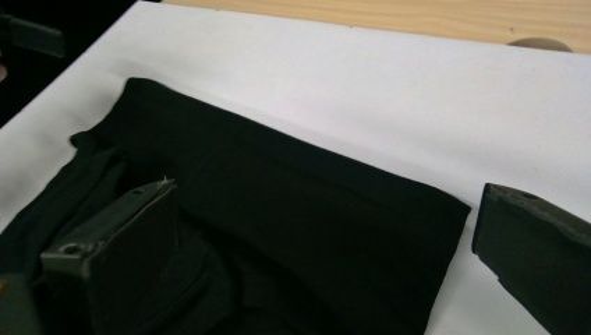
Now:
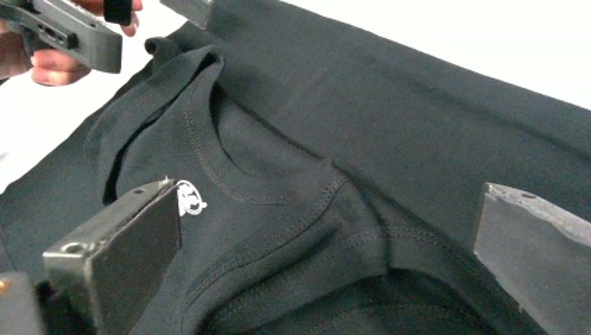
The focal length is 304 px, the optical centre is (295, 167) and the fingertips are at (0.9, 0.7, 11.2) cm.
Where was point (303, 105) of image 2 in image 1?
[197, 183]
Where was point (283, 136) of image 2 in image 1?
[183, 210]
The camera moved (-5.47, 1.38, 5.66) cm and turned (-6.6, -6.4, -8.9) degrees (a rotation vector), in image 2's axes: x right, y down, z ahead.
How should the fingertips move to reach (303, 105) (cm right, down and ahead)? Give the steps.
Match in image 1: (197, 183)
Lens distortion: small
With the camera's turn undone = (197, 183) rotated by (6.6, 6.4, 8.9) degrees = (234, 136)
Parallax in x = 234 - 303 = -69 px
Pixels from centre = 234 - 295 = -61 px
Depth = (focal length * move right - pixels from centre * move ahead) / parallax = (304 * (-5.47) - (-61) * 5.66) / (-69) = (-1662.88 - (-345.26)) / (-69) = -1317.62 / (-69) = 19.1 cm
Right of the camera = (x - centre x) * depth / focal length = (303 - 295) * 19.1 / 304 = 0.5 cm
Down from the camera = (y - centre y) * depth / focal length = (105 - 167) * 19.1 / 304 = -3.9 cm
Offset = (right, down, depth) - fingertips = (0.5, -3.9, 19.1) - (0.9, 0.7, 11.2) = (-0.4, -4.6, 7.9) cm
Is that point where the fingertips would close? no
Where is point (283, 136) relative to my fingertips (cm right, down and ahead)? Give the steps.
Match in image 1: (183, 210)
Lens distortion: small
With the camera's turn undone = (183, 210) rotated by (6.6, 6.4, 8.9) degrees = (218, 159)
Parallax in x = 218 - 283 = -65 px
Pixels from centre = 218 - 295 = -77 px
Depth = (focal length * move right - pixels from centre * move ahead) / parallax = (304 * (-5.47) - (-77) * 5.66) / (-65) = (-1662.88 - (-435.82)) / (-65) = -1227.06 / (-65) = 18.9 cm
Right of the camera = (x - centre x) * depth / focal length = (283 - 295) * 18.9 / 304 = -0.7 cm
Down from the camera = (y - centre y) * depth / focal length = (136 - 167) * 18.9 / 304 = -1.9 cm
Offset = (right, down, depth) - fingertips = (-0.7, -1.9, 18.9) - (0.9, 0.7, 11.2) = (-1.6, -2.6, 7.7) cm
Is that point where the fingertips would close? no
